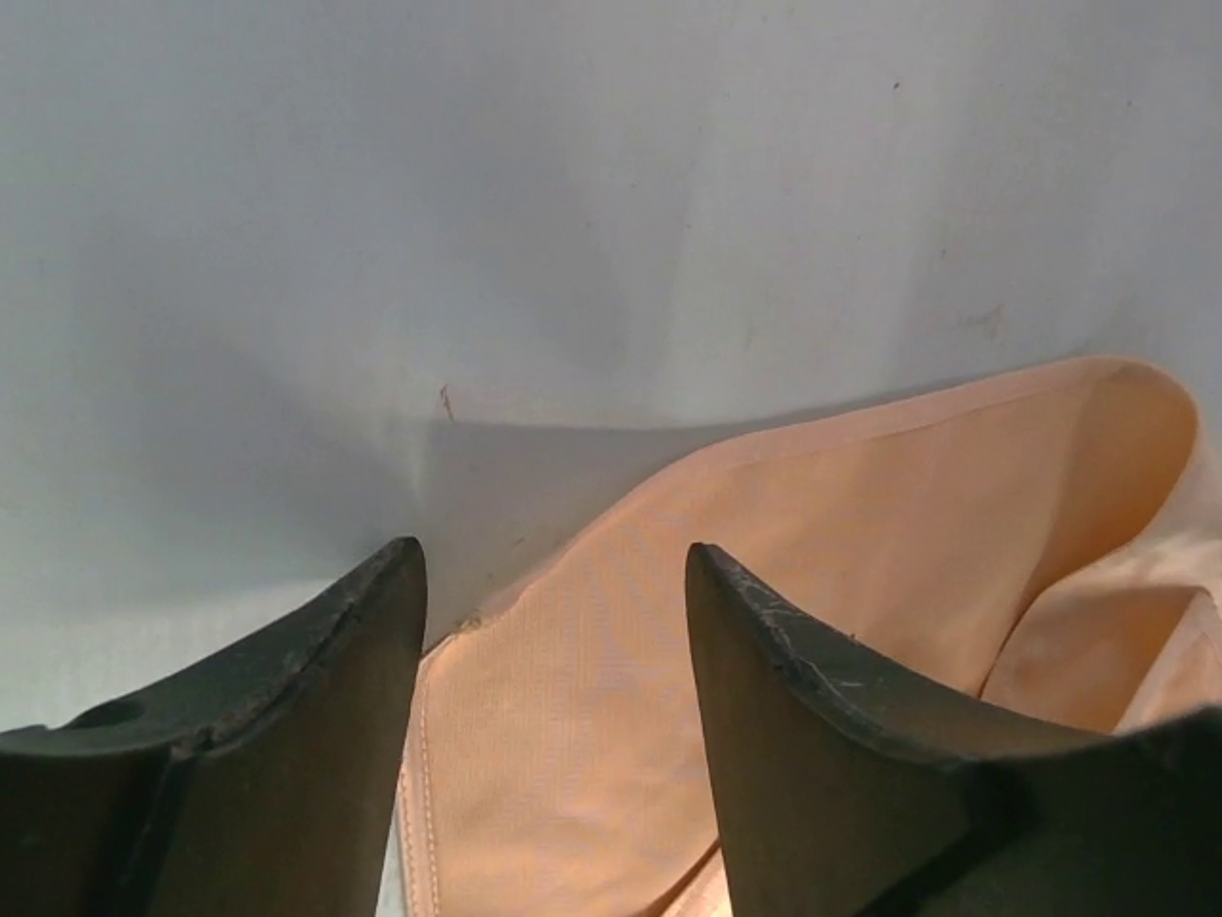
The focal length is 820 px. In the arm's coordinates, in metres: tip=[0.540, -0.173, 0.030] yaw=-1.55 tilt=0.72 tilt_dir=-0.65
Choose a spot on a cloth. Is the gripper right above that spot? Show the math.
Cloth: at (991, 520)
Where the gripper would land: (517, 536)
Gap right in the image ≈ 0.149 m
Gap up in the image ≈ -0.029 m
Image right, in the arm's axes = (cos(yaw), sin(yaw)) = (cos(-1.55), sin(-1.55)) = (0.021, -1.000)
Image up, in the arm's axes = (-sin(yaw), cos(yaw)) = (1.000, 0.021)
Move = gap right × image right + gap up × image up = 0.149 × (0.021, -1.000) + (-0.029) × (1.000, 0.021) = (-0.026, -0.150) m
Goal = tip + move = (0.540, -0.173) + (-0.026, -0.150) = (0.514, -0.323) m
Length of the move = √((-0.026)² + (-0.150)²) = 0.152 m
Lined up (within 0.02 m)? 0.152 ≥ 0.02, so no
